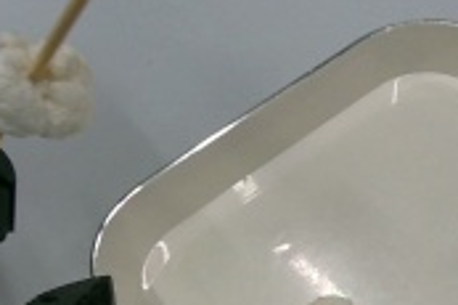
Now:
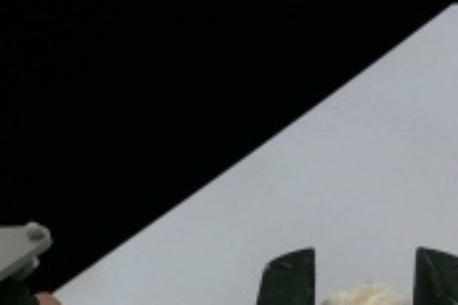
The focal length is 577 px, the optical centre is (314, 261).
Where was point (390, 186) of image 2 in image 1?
out of view
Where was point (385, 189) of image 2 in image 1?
out of view
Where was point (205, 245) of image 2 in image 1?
out of view
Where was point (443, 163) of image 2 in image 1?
out of view
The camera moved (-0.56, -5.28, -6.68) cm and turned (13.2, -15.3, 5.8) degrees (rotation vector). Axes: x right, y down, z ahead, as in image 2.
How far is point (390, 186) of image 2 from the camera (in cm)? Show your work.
Match in image 1: out of view, so can't triangulate
Estimated depth ~ 40.4 cm
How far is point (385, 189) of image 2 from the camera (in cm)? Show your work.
Match in image 1: out of view, so can't triangulate
Estimated depth ~ 40.5 cm
